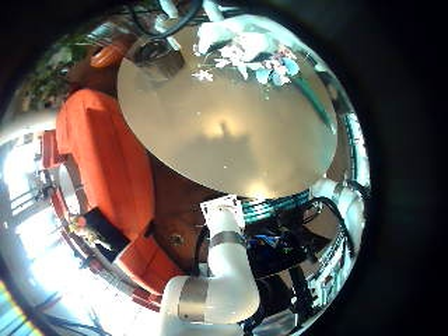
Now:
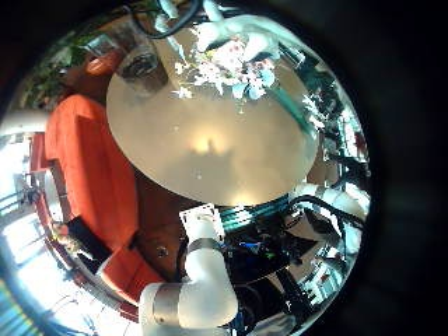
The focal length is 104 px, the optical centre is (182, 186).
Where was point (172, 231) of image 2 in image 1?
[189, 219]
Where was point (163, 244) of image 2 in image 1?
[178, 232]
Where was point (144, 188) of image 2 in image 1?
[160, 176]
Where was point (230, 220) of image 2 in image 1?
[249, 212]
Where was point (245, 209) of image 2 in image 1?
[266, 202]
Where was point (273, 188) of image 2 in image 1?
[297, 180]
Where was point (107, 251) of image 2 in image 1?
[124, 240]
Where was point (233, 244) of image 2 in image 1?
[251, 236]
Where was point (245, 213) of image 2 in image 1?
[265, 206]
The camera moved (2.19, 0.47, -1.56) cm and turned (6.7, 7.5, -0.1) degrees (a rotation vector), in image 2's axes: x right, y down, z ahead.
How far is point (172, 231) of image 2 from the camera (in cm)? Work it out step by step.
Same point in image 1: (189, 219)
Lens distortion: small
Without the rotation = (189, 219) rotated by (-6.7, -7.5, 0.1) degrees = (175, 233)
Shift in x = 175 - 172 = 3 px, too small to triangulate
Estimated depth: about 113.4 cm
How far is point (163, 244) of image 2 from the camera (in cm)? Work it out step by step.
Same point in image 1: (178, 232)
Lens distortion: too large to triangulate
Estimated depth: about 118.5 cm
